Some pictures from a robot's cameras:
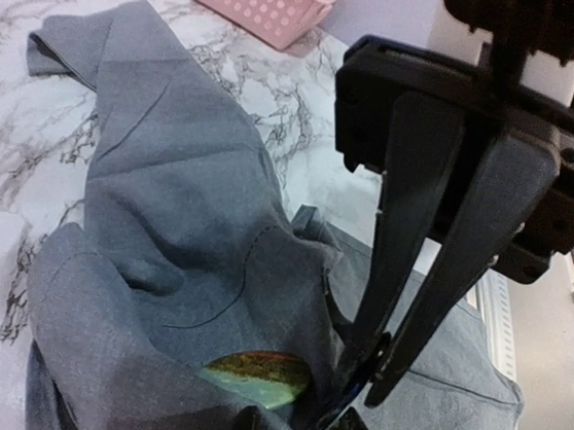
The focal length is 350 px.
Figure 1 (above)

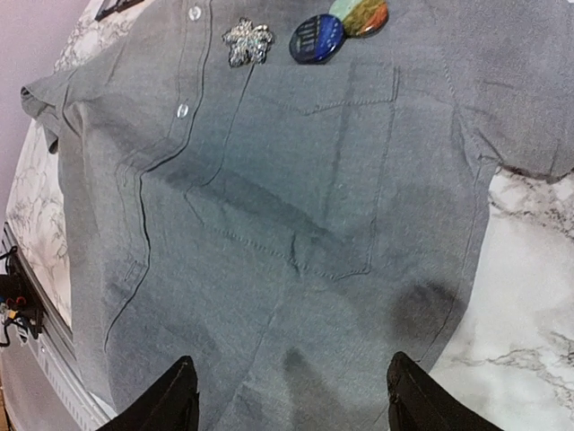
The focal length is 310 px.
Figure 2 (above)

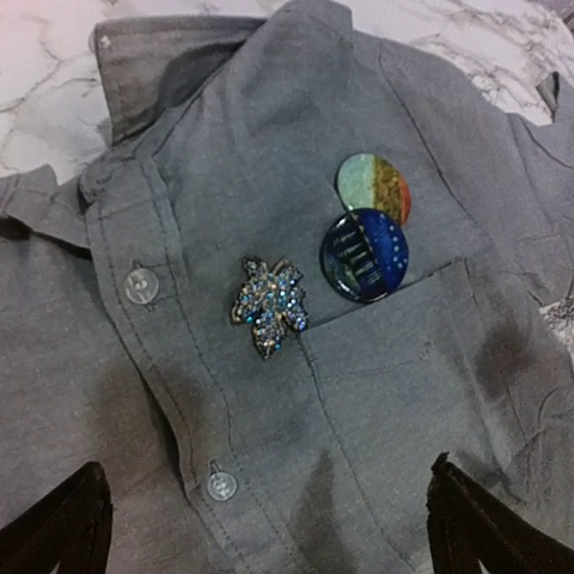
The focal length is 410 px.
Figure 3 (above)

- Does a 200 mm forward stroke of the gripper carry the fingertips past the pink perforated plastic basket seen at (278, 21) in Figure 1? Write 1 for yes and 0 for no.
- 0
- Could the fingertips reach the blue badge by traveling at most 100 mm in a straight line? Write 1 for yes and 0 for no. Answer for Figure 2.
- 0
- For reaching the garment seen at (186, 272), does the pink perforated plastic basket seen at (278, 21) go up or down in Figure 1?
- down
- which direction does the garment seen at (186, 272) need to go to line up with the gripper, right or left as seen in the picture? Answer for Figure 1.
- right
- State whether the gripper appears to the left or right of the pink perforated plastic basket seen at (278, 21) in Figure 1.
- right
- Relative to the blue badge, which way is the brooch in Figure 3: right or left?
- left
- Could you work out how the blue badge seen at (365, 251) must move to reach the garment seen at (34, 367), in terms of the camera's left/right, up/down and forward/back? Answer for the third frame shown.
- left by 120 mm, down by 41 mm and back by 72 mm
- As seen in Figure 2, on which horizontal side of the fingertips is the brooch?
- left
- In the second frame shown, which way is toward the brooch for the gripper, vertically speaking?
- up
